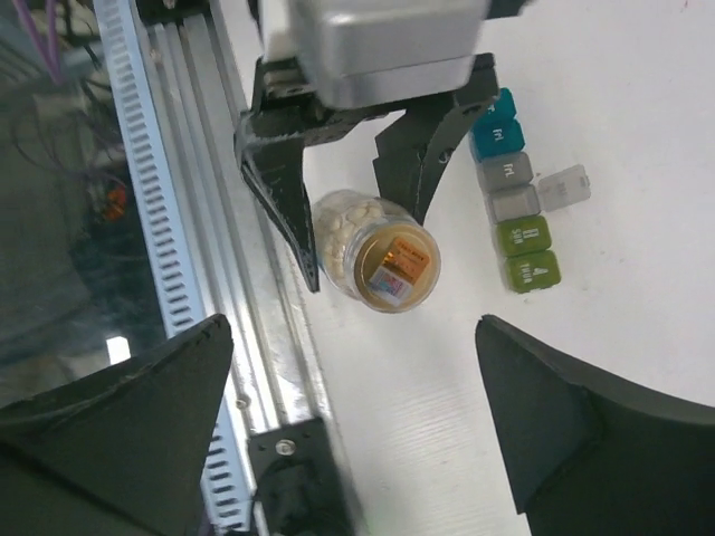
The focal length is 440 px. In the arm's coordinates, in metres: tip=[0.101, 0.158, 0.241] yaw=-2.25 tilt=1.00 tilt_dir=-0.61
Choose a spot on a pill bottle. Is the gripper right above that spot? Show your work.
Pill bottle: at (378, 256)
Spot straight below the gripper: (386, 322)
Offset right in the image ≈ 0.006 m
Offset up in the image ≈ 0.026 m
Image right, in the arm's axes = (cos(yaw), sin(yaw)) = (cos(-2.25), sin(-2.25)) = (-0.628, -0.778)
Image up, in the arm's axes = (-sin(yaw), cos(yaw)) = (0.778, -0.628)
Move = offset right × image right + offset up × image up = 0.006 × (-0.628, -0.778) + 0.026 × (0.778, -0.628) = (0.016, -0.021) m
Target = tip + move = (0.101, 0.158) + (0.016, -0.021) = (0.117, 0.137) m
Length of the move = √(0.016² + (-0.021)²) = 0.026 m
Lined up (within 0.02 m)? 0.026 ≥ 0.02, so no
